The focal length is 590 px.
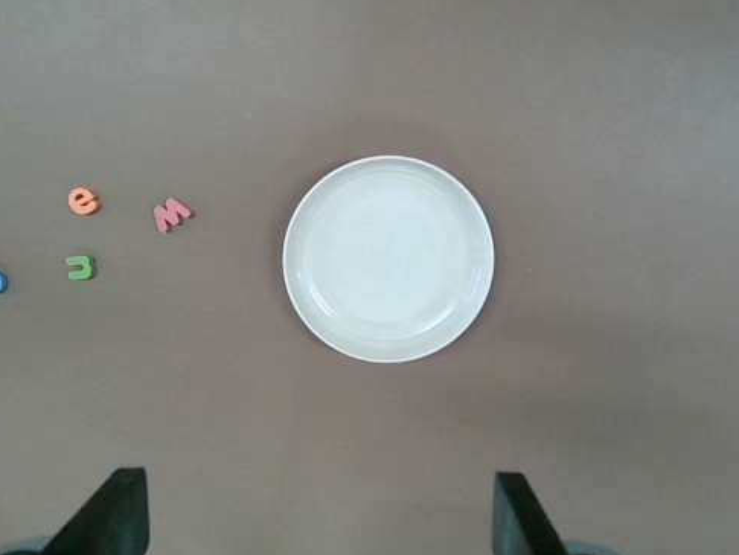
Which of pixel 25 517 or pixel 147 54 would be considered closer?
pixel 147 54

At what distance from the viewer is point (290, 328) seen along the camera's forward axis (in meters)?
0.60

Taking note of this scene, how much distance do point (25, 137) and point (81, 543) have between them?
554 mm

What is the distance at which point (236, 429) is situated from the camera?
0.62m

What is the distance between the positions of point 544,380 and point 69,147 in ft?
1.71

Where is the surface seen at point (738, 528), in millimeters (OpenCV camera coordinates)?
(395, 269, 632)

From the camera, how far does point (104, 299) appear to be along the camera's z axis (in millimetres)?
593

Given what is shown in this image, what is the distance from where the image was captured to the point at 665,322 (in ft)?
1.93

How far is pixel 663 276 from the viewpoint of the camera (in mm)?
577

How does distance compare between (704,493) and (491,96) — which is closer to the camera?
(491,96)

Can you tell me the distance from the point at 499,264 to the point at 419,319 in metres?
0.09

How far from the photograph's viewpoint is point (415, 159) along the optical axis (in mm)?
534

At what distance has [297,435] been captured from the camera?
2.037 ft

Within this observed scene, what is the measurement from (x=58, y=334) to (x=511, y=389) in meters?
0.47

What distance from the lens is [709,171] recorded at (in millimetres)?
555

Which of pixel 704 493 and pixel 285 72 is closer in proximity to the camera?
pixel 285 72

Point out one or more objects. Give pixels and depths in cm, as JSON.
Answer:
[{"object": "beige plate", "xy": [389, 258], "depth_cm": 57.5}]

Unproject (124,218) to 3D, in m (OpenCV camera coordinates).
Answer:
(-0.241, -0.058, 0.574)
